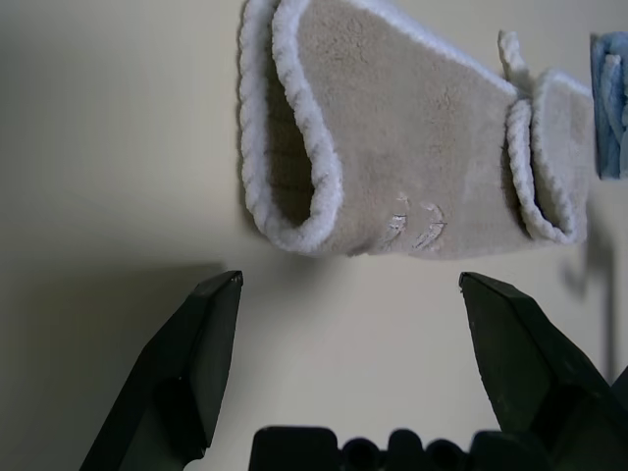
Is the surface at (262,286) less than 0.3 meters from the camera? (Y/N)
Y

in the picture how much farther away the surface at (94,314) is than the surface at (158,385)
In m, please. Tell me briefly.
0.043 meters farther.

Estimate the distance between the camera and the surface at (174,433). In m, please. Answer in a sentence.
The depth is 0.079 meters.

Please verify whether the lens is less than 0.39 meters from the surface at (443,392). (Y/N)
Y

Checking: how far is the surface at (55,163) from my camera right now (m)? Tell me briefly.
0.108 meters from the camera.

